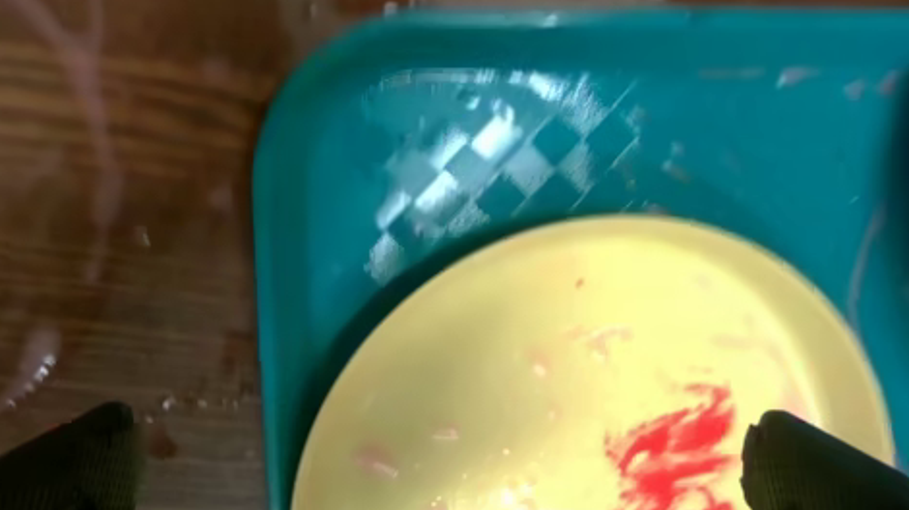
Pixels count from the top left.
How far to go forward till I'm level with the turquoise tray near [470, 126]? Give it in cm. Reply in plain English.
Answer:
About 11.3 cm.
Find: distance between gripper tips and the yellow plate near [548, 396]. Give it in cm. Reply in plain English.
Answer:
11.2 cm in a straight line.
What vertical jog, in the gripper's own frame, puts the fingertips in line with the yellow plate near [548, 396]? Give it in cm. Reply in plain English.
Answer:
You'd move 6.7 cm down.
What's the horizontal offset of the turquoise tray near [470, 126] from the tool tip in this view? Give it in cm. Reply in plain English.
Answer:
Roughly 0.8 cm right.
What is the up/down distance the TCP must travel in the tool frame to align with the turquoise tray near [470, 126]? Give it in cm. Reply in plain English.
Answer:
I'd say 1.3 cm up.
